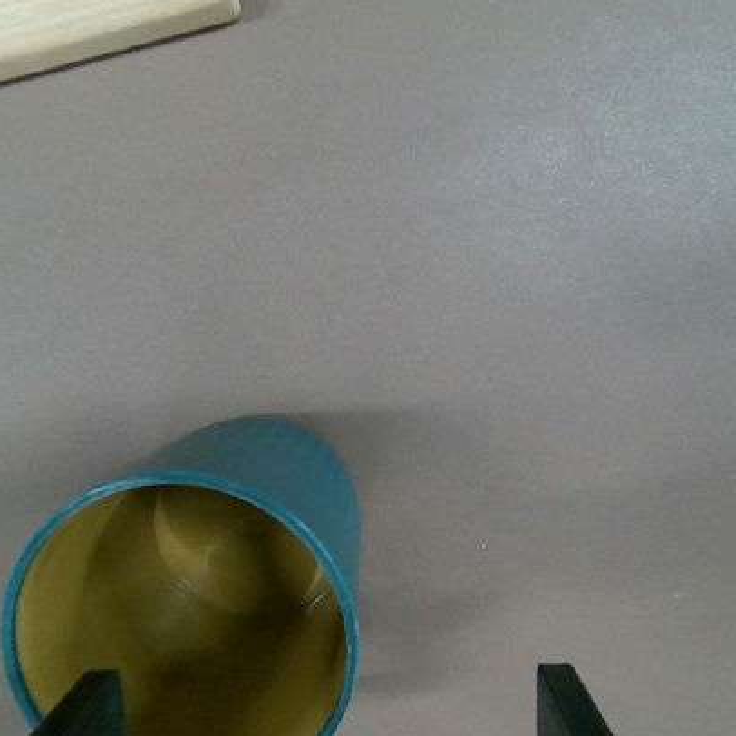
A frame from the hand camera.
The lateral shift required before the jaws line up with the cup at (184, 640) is 5 cm left.
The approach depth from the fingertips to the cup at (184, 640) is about 6 cm.
